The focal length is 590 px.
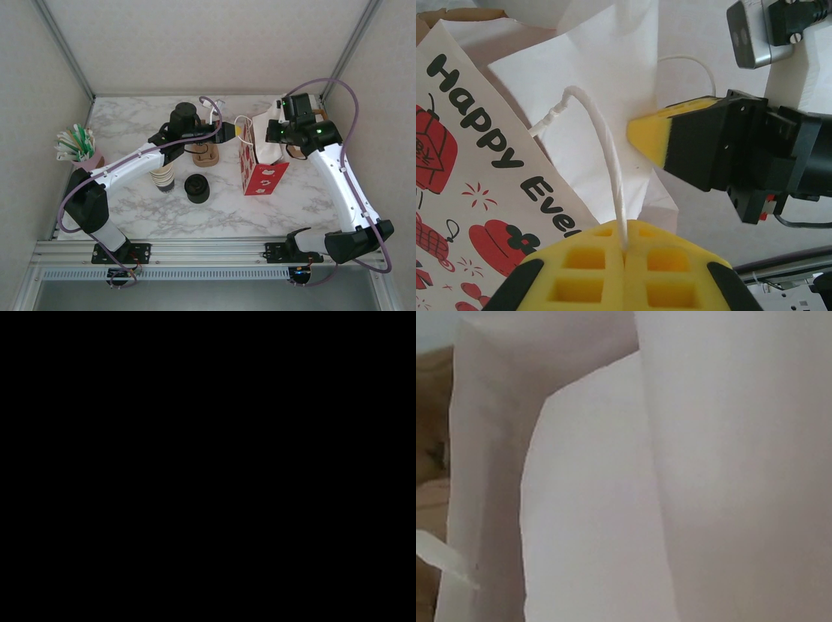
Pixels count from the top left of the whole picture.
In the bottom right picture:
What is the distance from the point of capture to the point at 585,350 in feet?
0.560

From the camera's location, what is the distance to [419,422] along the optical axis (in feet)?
1.454

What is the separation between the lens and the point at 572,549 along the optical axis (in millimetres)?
126

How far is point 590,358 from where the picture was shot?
0.173 m

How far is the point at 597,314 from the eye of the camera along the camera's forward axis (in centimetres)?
16.0

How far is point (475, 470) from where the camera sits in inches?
6.00

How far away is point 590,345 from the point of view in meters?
0.169

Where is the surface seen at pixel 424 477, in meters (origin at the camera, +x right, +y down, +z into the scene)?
(-0.134, 0.009, 0.432)

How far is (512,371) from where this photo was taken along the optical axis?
16.9cm

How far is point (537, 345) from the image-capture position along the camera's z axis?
0.166m
